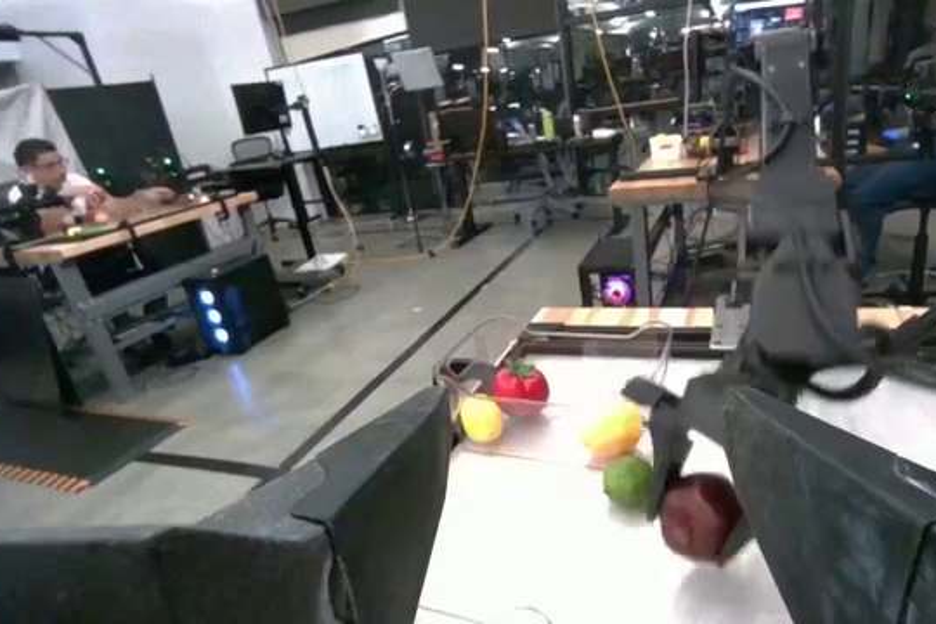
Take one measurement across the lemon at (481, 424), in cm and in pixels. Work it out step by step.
True size ≈ 5.3 cm
Edge pixels: (481, 397), (481, 442)
Size in pixels = 442 - 397 = 45 px
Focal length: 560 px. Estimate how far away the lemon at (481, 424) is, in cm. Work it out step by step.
Distance from the camera = focal length · true size / size in pixels = 560 · 5.3 / 45 = 66.0 cm
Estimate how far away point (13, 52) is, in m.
3.25
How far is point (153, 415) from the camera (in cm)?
271.0
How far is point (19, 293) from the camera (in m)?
2.70
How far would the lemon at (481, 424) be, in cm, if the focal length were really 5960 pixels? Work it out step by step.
Distance from the camera = focal length · true size / size in pixels = 5960 · 5.3 / 45 = 702.0 cm
